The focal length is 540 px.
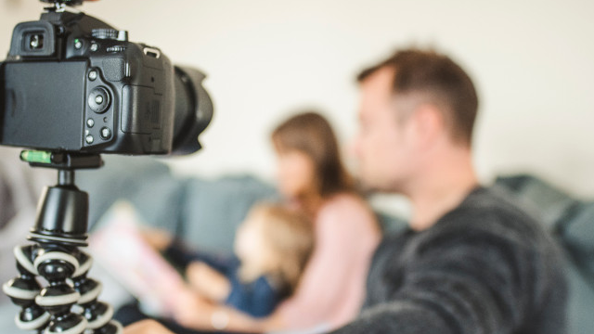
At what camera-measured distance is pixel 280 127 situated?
1.80 meters

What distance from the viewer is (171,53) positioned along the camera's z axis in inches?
82.7

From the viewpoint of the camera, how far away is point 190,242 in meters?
2.15

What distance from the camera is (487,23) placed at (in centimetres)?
183

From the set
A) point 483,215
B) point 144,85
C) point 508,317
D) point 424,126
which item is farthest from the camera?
point 424,126

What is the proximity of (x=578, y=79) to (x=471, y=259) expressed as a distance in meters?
1.21

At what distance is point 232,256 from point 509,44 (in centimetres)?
117

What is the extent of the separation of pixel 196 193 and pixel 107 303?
5.85ft

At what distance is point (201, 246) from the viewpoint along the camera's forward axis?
83.3 inches

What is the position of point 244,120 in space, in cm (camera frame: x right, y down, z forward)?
(-24, -21, 237)

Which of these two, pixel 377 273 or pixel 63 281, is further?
pixel 377 273

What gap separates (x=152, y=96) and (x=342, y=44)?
1.79 metres

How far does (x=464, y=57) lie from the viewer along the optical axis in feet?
6.14

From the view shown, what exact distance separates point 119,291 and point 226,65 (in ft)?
3.96

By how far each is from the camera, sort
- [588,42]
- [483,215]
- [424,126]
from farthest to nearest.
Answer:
[588,42], [424,126], [483,215]

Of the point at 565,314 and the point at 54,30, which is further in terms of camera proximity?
the point at 565,314

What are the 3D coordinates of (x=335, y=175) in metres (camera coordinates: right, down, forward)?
(0.12, 0.03, 1.80)

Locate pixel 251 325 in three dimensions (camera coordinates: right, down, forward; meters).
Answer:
(-0.14, 0.47, 1.58)

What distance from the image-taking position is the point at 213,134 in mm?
2388

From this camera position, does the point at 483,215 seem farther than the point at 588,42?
No

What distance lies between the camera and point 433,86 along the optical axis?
1.09 metres

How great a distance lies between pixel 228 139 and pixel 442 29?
1.02 m

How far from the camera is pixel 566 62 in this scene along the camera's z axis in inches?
67.7
